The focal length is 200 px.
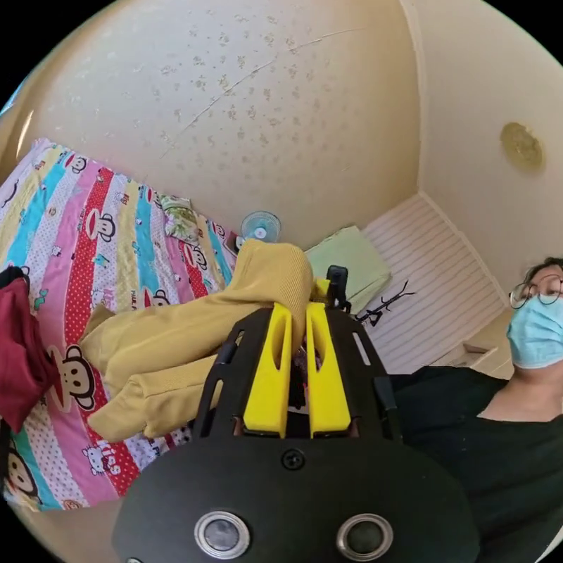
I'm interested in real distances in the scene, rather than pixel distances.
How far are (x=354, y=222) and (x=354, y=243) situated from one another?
0.31 metres

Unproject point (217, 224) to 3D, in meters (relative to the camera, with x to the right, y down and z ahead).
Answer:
(-0.510, -0.456, 1.512)

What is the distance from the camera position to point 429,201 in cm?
207.6

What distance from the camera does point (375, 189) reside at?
189.7 cm

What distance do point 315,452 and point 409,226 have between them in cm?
275.0

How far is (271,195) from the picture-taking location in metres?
1.52

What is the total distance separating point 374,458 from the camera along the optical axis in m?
0.04

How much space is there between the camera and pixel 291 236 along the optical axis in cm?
205.2

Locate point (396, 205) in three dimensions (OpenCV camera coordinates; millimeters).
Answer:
(1490, -1046, 2272)

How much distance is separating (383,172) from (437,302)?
1547 mm

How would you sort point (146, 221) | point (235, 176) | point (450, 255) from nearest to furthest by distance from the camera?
1. point (146, 221)
2. point (235, 176)
3. point (450, 255)

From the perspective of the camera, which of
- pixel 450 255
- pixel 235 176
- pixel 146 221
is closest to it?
pixel 146 221

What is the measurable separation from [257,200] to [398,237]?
1.76m

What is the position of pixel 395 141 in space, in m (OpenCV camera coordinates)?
(0.992, -1.335, 1.395)

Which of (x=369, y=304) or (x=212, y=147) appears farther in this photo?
(x=369, y=304)

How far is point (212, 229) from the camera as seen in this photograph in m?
1.41

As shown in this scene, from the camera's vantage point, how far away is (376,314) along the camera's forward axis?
201.5cm

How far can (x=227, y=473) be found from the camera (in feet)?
0.12

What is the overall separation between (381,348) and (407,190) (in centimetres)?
199.5

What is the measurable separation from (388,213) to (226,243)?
81.74 inches

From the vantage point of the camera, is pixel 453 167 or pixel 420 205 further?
pixel 420 205

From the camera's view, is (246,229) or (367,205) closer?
(246,229)

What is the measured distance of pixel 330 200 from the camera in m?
1.83
